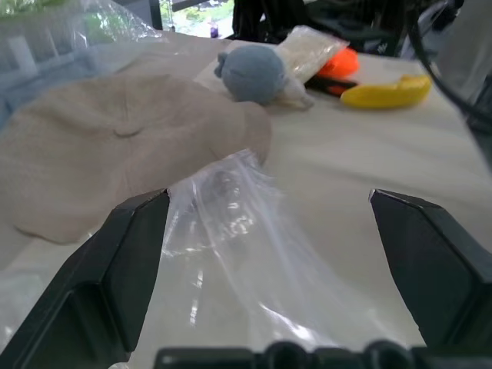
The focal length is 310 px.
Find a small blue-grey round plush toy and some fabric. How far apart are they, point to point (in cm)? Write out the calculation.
Small blue-grey round plush toy: at (251, 71), depth ≈ 36.9 cm
Fabric: at (98, 142), depth ≈ 26.8 cm
Difference in the image plane ≈ 17.1 cm
Depth difference = 36.9 - 26.8 = 10.1 cm
Straight-line distance = √(difference in the image plane² + depth difference²) = √(17.1² + 10.1²) = 19.9 cm
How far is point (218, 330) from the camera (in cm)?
18.0
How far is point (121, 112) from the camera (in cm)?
29.2
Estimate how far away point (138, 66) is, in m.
0.466
